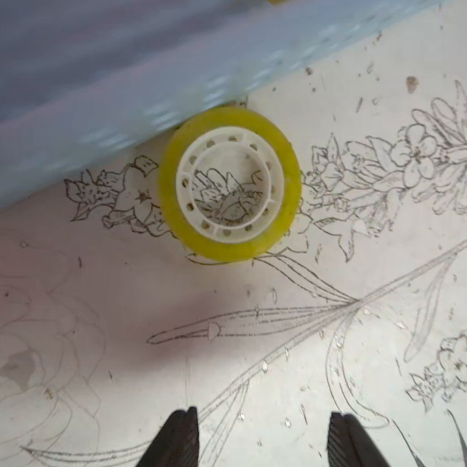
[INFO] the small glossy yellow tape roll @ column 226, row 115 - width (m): 0.050
